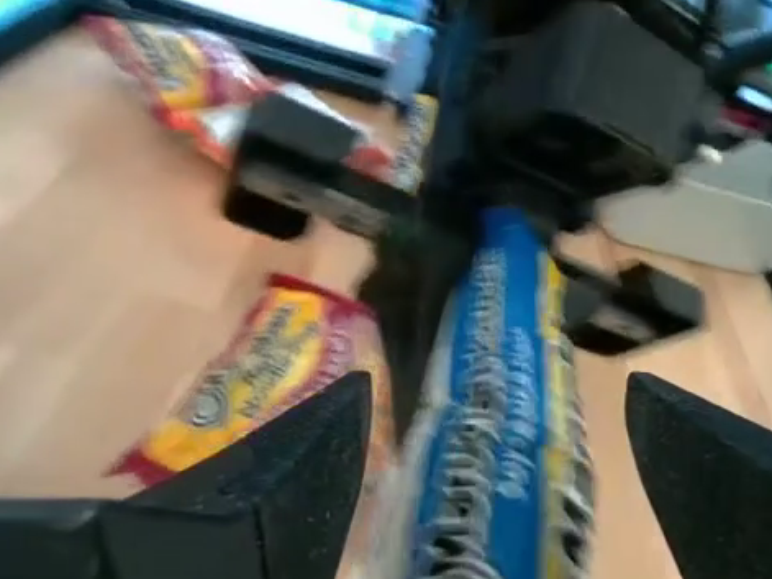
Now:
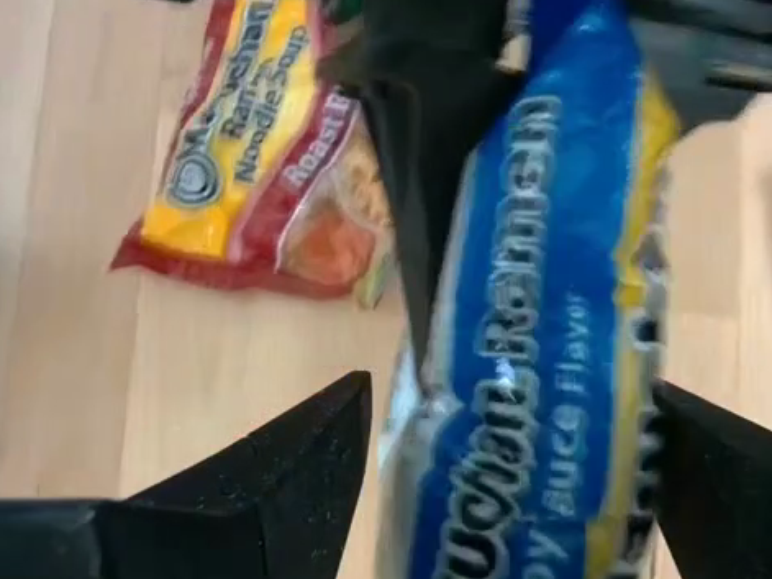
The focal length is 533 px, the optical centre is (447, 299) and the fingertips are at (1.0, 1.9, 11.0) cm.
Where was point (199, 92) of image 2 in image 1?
[225, 354]
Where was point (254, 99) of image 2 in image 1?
[270, 360]
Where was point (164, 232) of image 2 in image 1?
[167, 446]
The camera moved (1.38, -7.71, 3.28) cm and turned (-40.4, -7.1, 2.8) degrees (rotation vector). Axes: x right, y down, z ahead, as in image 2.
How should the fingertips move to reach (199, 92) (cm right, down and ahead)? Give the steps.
Match in image 1: (225, 354)
Lens distortion: small
With the camera's turn undone = (225, 354) rotated by (40.4, 7.1, -2.8) degrees = (260, -48)
Disparity in y = -48 - 92 = -140 px
Pixels from centre = -48 - 299 = -347 px
Depth = (focal length · move down - pixels from centre · move ahead) / disparity = (533 · (-7.71) - (-347) · 3.28) / (-140) = (-4109.43 - (-1138.16)) / (-140) = -2971.27 / (-140) = 21.2 cm
Right of the camera ≈ -10.0 cm
Down from the camera ≈ -8.3 cm
Offset = (right, down, depth) - fingertips = (-10.0, -8.3, 21.2) - (1.0, 1.9, 11.0) = (-11.0, -10.2, 10.2) cm
Is that point where the fingertips would close? no
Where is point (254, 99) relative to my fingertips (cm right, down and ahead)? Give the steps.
Match in image 1: (270, 360)
Lens distortion: small
With the camera's turn undone = (270, 360) rotated by (40.4, 7.1, -2.8) degrees = (311, -44)
Disparity in y = -44 - 99 = -143 px
Pixels from centre = -44 - 299 = -343 px
Depth = (focal length · move down - pixels from centre · move ahead) / disparity = (533 · (-7.71) - (-343) · 3.28) / (-143) = (-4109.43 - (-1125.04)) / (-143) = -2984.39 / (-143) = 20.9 cm
Right of the camera = (x - centre x) · depth / focal length = (254 - 447) · 20.9 / 533 = -7.6 cm
Down from the camera = (y - centre y) · depth / focal length = (99 - 299) · 20.9 / 533 = -7.8 cm
Offset = (right, down, depth) - fingertips = (-7.6, -7.8, 20.9) - (1.0, 1.9, 11.0) = (-8.6, -9.7, 9.9) cm
Is that point where the fingertips would close? no
